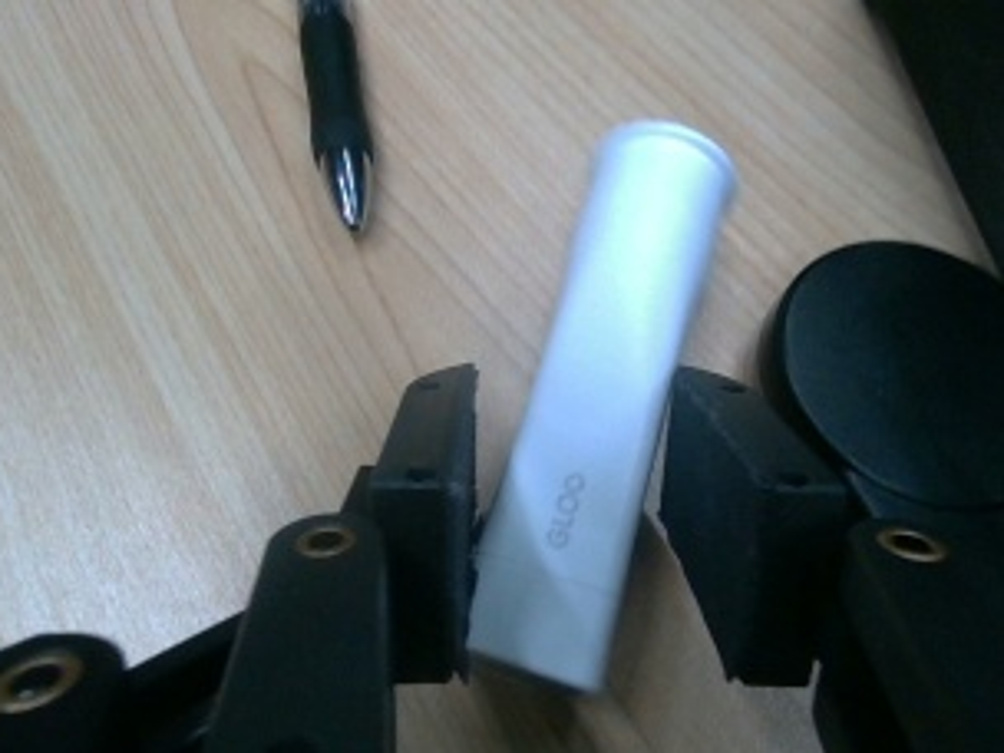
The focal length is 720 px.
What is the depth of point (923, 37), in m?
0.156
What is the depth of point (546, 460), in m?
0.092
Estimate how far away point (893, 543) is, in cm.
6.8
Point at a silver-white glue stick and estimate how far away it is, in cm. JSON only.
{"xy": [619, 378], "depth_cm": 9.5}
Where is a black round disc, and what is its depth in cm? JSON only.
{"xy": [913, 371], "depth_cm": 11.2}
